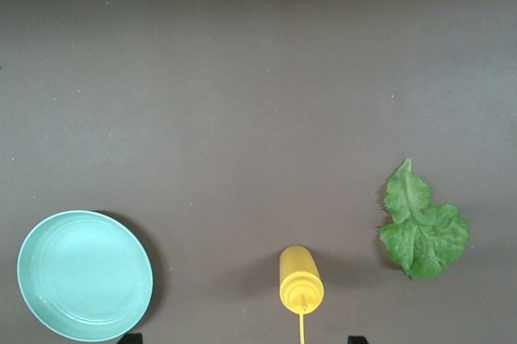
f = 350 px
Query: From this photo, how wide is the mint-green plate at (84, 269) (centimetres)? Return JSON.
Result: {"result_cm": 19.6}
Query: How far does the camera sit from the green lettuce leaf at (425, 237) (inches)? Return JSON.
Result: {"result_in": 19.5}
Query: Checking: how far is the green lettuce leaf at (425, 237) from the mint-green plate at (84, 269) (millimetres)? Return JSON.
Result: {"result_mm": 504}
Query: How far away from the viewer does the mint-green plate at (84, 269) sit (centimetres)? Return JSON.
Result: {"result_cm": 52.0}
